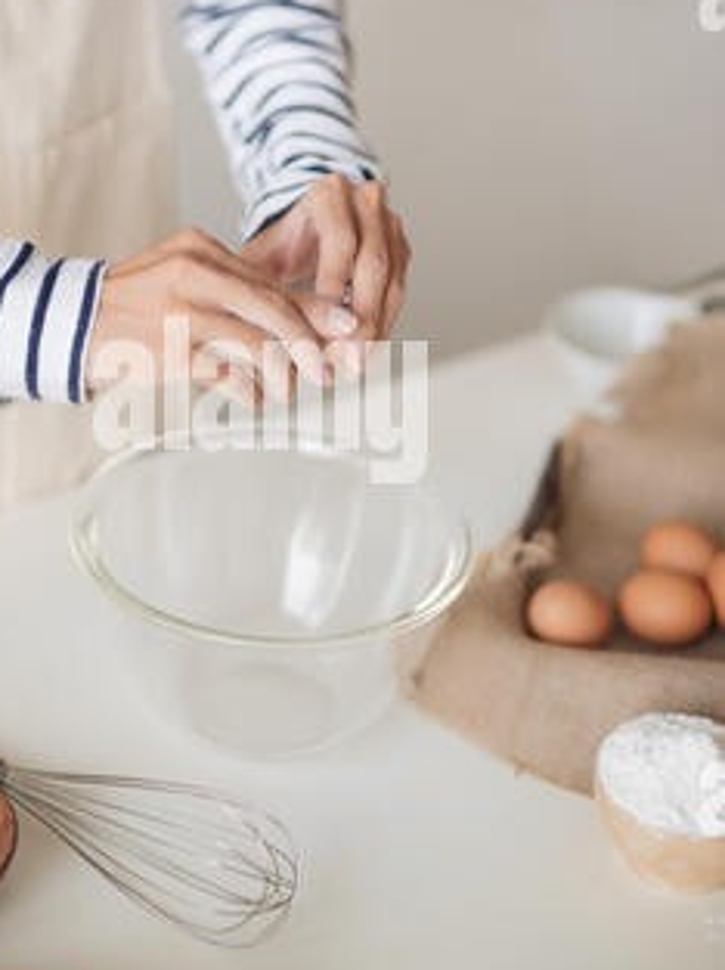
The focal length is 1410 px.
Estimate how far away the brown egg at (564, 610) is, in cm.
88.0
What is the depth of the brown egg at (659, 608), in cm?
89.6
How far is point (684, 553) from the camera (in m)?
0.95
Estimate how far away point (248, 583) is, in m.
0.88
